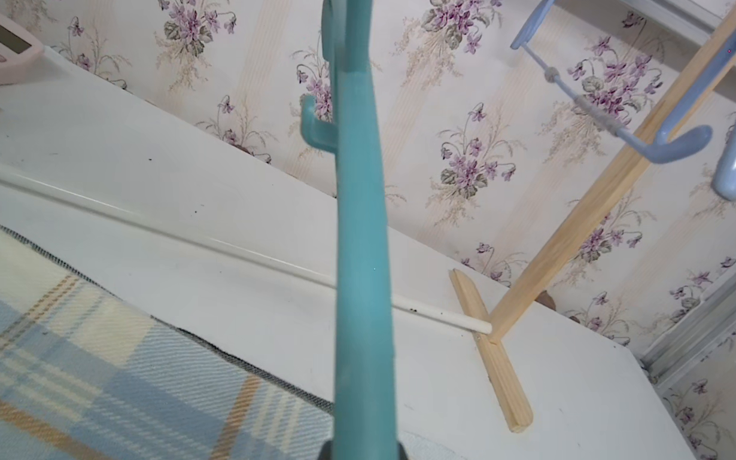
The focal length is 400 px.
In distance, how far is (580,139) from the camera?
1.890 ft

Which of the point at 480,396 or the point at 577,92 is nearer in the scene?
the point at 480,396

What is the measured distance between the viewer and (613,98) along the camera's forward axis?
0.550 m

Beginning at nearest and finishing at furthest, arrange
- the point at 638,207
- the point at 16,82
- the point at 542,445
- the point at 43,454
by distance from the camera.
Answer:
the point at 43,454, the point at 542,445, the point at 16,82, the point at 638,207

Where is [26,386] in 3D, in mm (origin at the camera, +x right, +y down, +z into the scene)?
(-182, 77, 207)

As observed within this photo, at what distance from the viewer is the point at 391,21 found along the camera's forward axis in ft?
1.766

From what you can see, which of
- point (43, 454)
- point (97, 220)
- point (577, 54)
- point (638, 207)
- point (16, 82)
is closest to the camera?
point (43, 454)

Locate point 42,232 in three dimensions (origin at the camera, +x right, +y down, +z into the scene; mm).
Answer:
(-266, 2, 320)

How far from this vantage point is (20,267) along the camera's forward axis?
0.246m

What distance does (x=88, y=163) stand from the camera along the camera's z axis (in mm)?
407

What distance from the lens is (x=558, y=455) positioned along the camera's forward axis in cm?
39.8

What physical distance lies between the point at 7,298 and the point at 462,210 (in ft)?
1.782

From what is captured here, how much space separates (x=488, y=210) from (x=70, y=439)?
56.1cm

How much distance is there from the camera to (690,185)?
0.586 metres

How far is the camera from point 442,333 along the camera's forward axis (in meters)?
0.466

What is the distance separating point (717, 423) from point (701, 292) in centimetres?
17.9

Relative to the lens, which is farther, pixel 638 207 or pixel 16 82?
pixel 638 207

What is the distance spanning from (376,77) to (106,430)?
490 millimetres

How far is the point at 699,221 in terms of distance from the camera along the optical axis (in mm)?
605

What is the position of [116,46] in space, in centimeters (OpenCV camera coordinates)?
(-36.5, -24.9, 57.5)

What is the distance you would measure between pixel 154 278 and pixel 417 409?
0.834 ft

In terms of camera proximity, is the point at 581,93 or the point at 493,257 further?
the point at 493,257

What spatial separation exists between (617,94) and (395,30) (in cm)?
30.7
